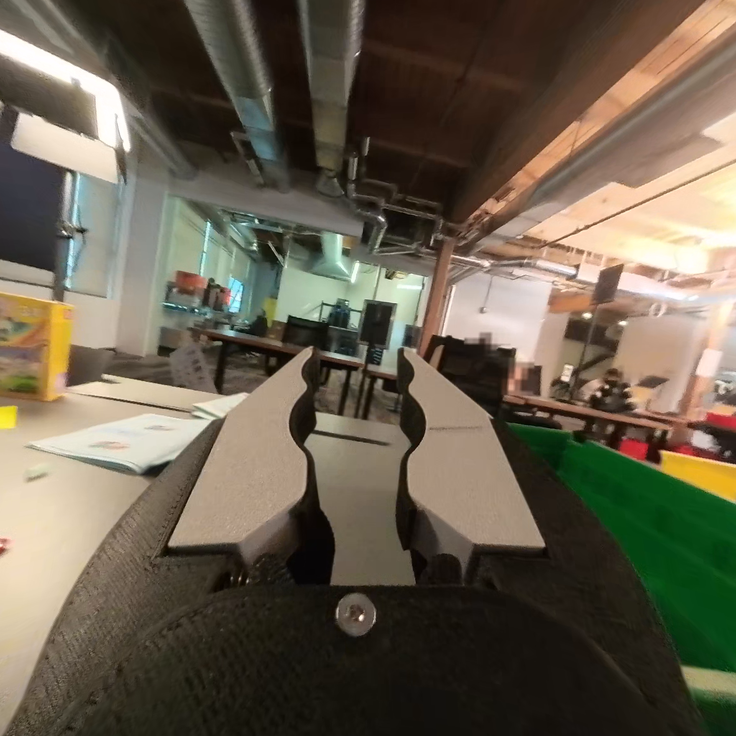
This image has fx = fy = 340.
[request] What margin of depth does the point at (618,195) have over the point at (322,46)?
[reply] ~5.1 ft
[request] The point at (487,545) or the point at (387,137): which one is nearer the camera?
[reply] the point at (487,545)
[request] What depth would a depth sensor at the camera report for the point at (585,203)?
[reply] ~14.0 ft
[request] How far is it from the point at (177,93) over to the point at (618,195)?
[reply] ~16.7 ft
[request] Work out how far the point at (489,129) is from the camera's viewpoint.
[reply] ~12.7 ft
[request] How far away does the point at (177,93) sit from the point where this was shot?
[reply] ~12.5 ft
